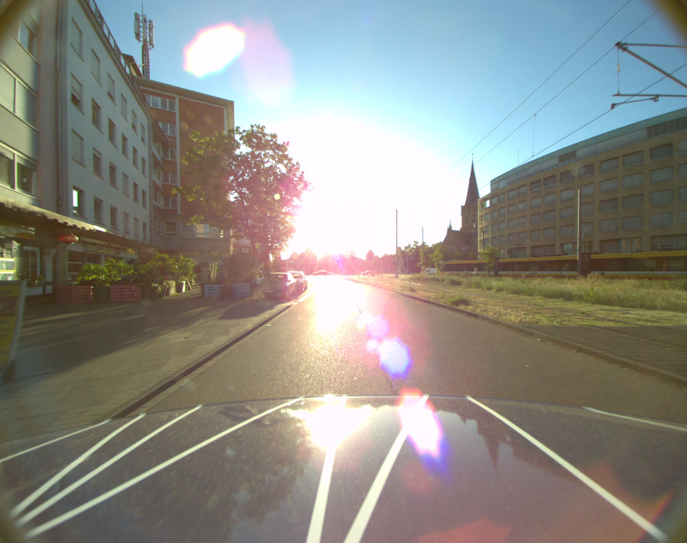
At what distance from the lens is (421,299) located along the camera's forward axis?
1176cm

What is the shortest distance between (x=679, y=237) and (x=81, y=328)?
66.6 m

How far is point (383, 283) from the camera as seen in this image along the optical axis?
941 inches

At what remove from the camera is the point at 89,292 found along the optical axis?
11781 millimetres

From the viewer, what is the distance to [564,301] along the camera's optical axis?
1091cm

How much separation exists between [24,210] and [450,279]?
82.2ft

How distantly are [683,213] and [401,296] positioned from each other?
176 feet

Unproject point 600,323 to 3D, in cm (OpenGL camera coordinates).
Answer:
(725, -139, -683)

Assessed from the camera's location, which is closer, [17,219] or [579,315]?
[579,315]

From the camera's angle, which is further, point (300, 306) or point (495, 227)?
point (495, 227)

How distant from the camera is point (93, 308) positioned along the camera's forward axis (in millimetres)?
10675

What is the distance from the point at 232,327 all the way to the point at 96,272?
382 inches

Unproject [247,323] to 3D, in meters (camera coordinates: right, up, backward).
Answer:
(-3.10, -1.57, -7.68)

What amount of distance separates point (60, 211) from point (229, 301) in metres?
8.72

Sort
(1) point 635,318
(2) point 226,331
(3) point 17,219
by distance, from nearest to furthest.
1. (2) point 226,331
2. (1) point 635,318
3. (3) point 17,219

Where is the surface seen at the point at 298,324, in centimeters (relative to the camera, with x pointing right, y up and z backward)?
(-147, -161, -770)

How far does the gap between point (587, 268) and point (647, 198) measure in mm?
23482

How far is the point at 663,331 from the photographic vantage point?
5.87 meters

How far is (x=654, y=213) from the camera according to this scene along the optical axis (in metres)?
38.4

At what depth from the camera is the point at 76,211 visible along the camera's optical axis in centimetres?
1344

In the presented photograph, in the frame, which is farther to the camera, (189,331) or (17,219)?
(17,219)

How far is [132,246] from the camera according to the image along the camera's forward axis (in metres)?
18.9

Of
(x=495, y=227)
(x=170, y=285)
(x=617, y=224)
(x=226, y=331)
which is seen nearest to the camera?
(x=226, y=331)
